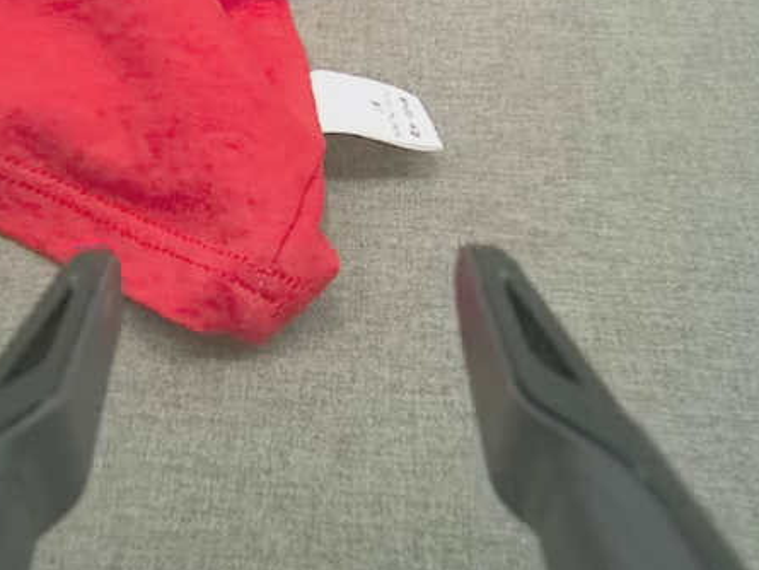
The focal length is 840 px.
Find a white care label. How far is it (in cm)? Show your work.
Pixel: (374, 111)
Opposite edges: (316, 99), (432, 122)
Span in pixels = sqrt((432 - 316)^2 + (122 - 99)^2) = 118 px
Actual span ≈ 3.0 cm
Distance = focal length * actual span / span in pixels = 840 * 3.0 / 118 = 21.4 cm
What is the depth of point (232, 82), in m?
0.190
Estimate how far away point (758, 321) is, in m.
0.185
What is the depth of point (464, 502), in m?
0.164
